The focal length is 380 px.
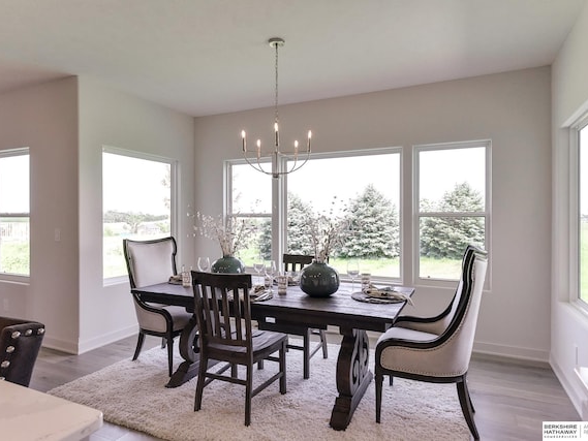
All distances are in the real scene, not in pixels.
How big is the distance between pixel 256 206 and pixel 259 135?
91 centimetres

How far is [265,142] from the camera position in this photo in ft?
15.7

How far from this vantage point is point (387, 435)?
232 centimetres

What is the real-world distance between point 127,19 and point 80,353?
9.97ft

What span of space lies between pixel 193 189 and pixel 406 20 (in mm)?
3505

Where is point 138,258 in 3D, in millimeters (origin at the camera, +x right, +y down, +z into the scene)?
(-1404, 346, 3405)

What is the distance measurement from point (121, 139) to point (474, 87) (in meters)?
3.74

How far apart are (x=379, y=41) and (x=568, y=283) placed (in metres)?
2.55

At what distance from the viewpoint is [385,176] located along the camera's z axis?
170 inches

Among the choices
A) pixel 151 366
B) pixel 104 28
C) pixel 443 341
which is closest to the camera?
pixel 443 341

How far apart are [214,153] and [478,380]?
13.1ft

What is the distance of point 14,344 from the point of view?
3.75ft

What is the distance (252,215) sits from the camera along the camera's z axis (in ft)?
16.4

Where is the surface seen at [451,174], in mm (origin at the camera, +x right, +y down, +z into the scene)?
(1642, -487, 4008)

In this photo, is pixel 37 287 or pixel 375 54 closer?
pixel 375 54

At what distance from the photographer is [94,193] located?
12.7ft

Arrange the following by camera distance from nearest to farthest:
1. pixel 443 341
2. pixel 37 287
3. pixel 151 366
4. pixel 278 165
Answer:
pixel 443 341
pixel 151 366
pixel 37 287
pixel 278 165

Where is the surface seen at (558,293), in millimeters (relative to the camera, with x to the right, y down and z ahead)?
(2270, 630, 3308)

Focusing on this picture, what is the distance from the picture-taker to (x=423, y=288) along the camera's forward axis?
403cm

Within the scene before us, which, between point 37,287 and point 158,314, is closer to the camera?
point 158,314

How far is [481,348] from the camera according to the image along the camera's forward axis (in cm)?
379

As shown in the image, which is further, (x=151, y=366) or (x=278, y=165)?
(x=278, y=165)

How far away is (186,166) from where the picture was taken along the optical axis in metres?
5.15
